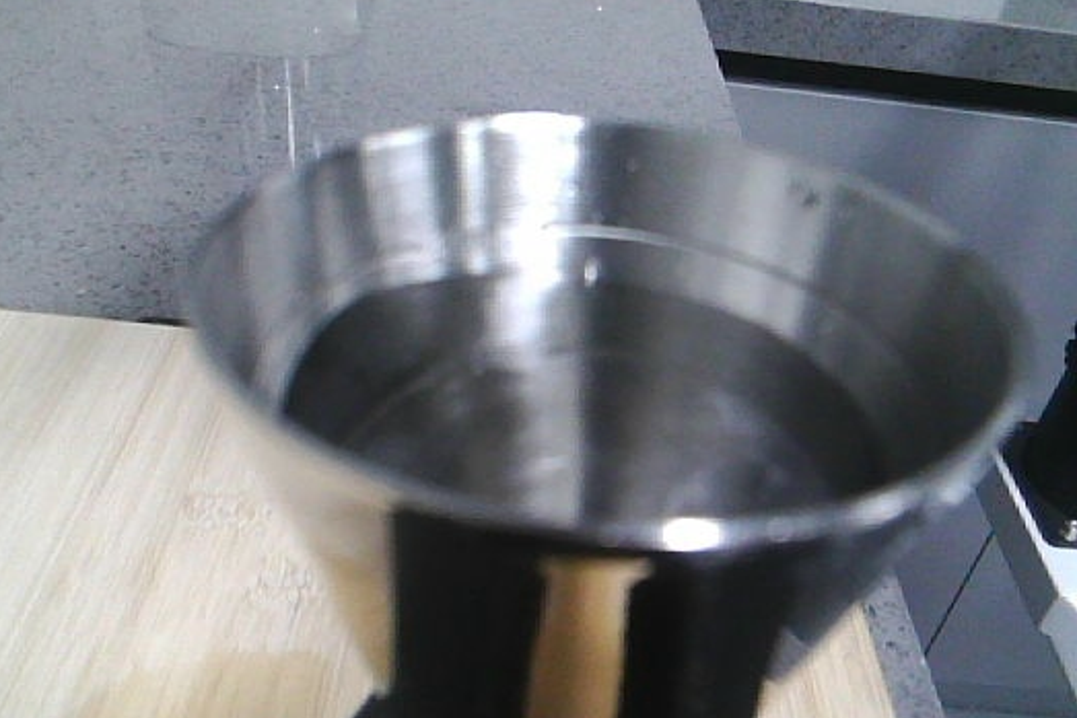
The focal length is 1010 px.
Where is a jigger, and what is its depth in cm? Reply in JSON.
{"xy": [604, 398], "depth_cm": 11.8}
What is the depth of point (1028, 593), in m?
0.436
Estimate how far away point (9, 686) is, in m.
0.195
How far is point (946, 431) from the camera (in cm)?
9.2
